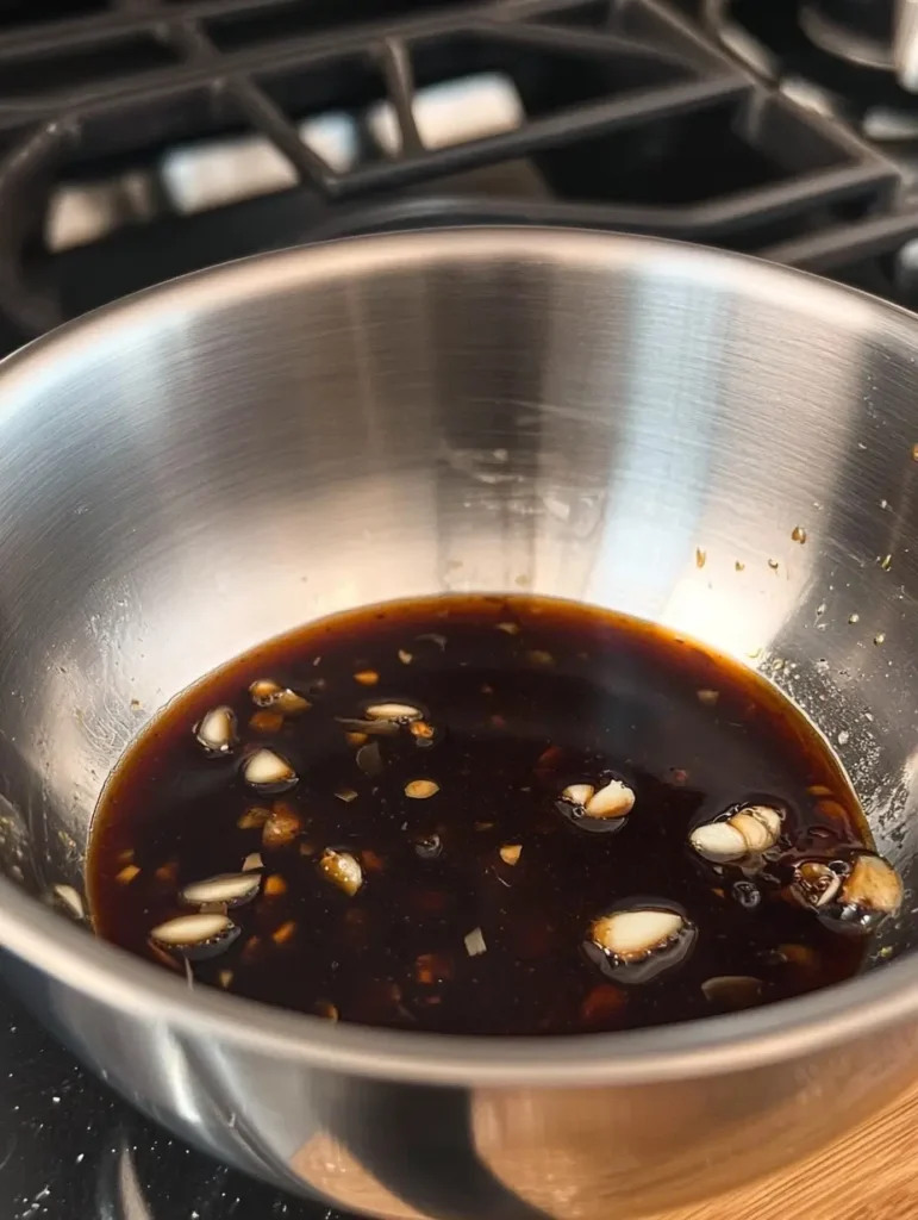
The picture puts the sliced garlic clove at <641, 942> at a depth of 14 in.
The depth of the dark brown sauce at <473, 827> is 15 in.
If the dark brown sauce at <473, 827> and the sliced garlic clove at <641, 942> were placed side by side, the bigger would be the dark brown sauce.
